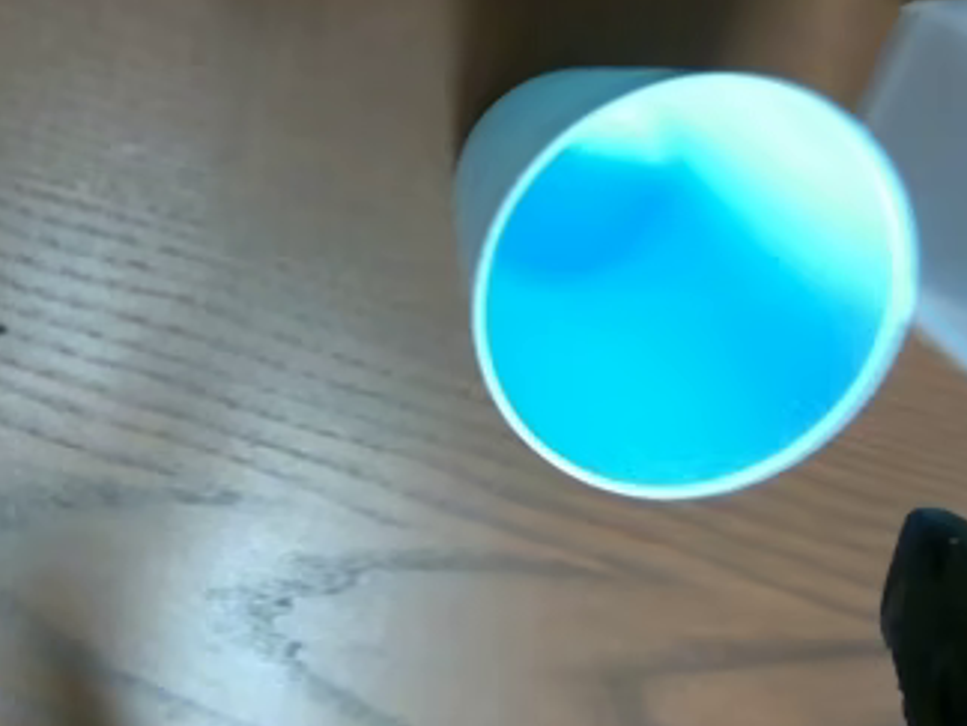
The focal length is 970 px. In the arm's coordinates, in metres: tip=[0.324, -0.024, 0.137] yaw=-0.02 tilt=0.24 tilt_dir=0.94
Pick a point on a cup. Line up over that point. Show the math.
Cup: at (684, 219)
Going straight down, the gripper lands at: (314, 203)
Error right in the picture ~ 0.090 m
Error up in the picture ~ -0.004 m
Picture right, in the arm's axes = (cos(yaw), sin(yaw)) = (cos(-0.02), sin(-0.02)) = (1.000, -0.020)
Picture up, in the arm's axes = (-sin(yaw), cos(yaw)) = (0.020, 1.000)
Move = error right * picture right + error up * picture up = 0.090 * (1.000, -0.020) + (-0.004) * (0.020, 1.000) = (0.090, -0.006) m
Target = tip + move = (0.324, -0.024) + (0.090, -0.006) = (0.414, -0.030) m
Distance to move = sqrt(0.090**2 + (-0.006)**2) = 0.090 m
Already lined up (within 0.02 m)? 0.090 >= 0.02, so no
